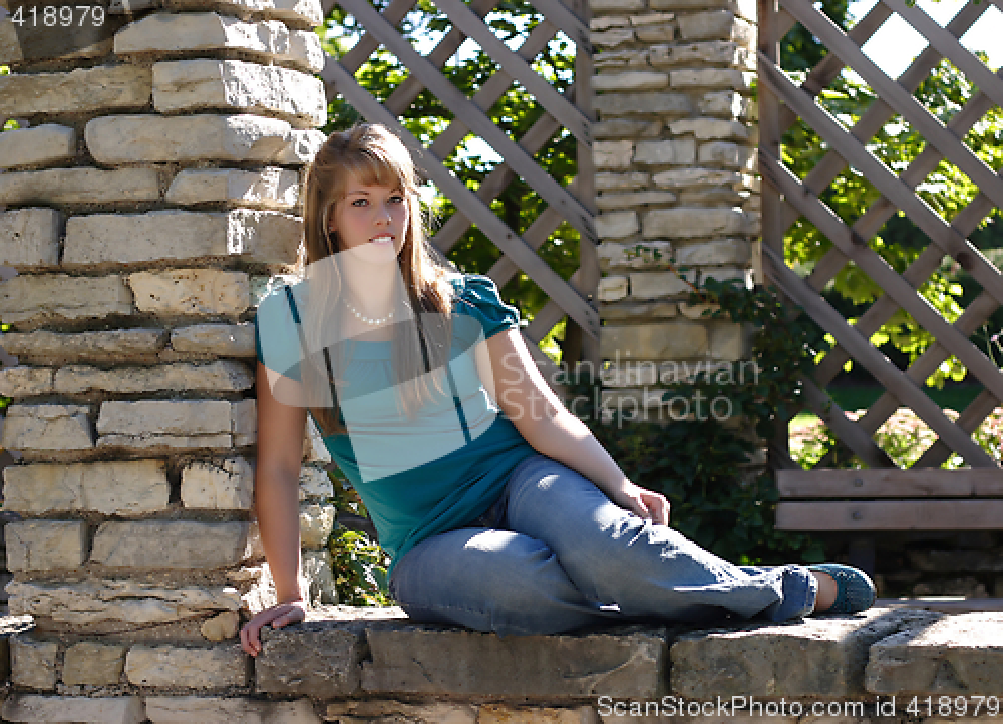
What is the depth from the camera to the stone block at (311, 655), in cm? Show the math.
Edge pixels: (256, 657), (365, 657)
Real span across the view ≈ 17.8 cm
Span in pixels = 365 − 256 = 109 px
Focal length ≈ 2850 px
Depth = focal length × real span / span in pixels = 2850 × 17.8 / 109 = 465.4 cm
